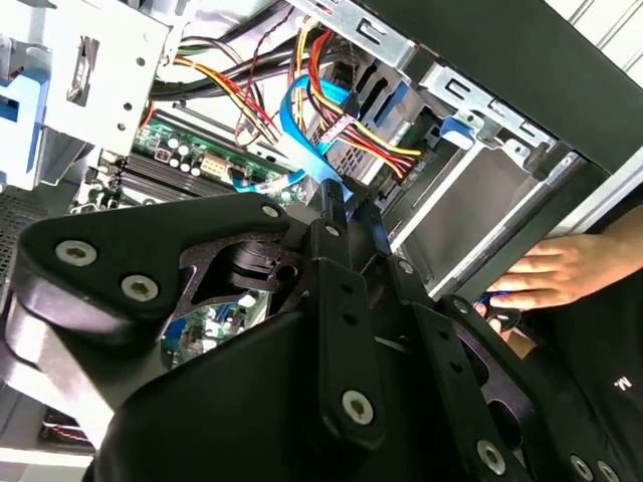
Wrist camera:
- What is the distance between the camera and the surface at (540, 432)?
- 3.5 inches
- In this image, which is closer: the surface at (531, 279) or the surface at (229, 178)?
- The surface at (229, 178)
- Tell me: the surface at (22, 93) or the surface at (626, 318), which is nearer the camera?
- The surface at (22, 93)
